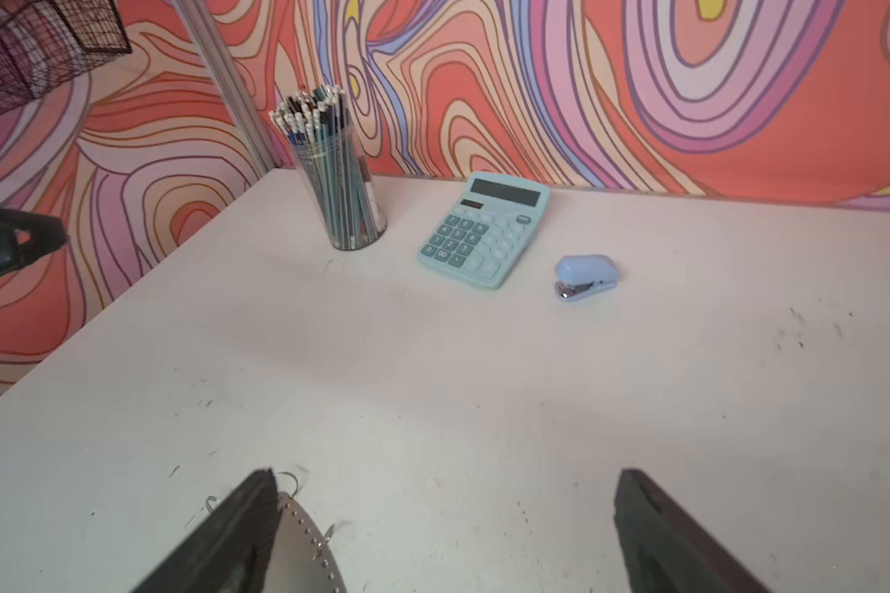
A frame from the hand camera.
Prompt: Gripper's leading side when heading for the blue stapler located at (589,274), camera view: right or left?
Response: Right.

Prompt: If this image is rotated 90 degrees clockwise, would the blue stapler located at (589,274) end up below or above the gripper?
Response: Below.

